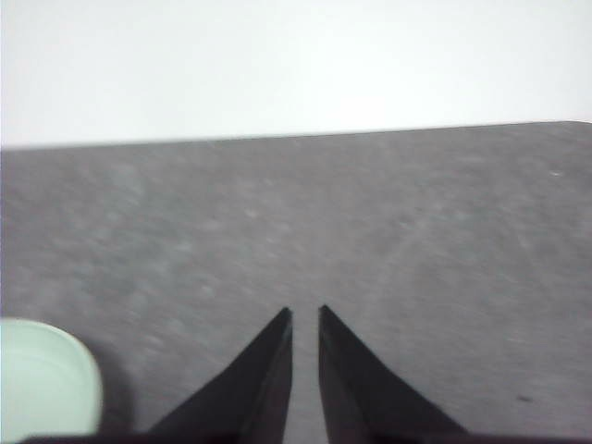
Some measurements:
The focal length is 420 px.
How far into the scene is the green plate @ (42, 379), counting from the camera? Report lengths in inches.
I'd estimate 10.7 inches.
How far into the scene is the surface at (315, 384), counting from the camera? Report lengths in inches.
I'd estimate 10.6 inches.
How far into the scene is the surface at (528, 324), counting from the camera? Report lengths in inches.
I'd estimate 12.2 inches.
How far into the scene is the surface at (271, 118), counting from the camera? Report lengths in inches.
I'd estimate 27.5 inches.
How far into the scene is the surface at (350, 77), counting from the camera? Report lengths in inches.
I'd estimate 26.4 inches.
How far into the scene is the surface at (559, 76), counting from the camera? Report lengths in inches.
I'd estimate 26.8 inches.
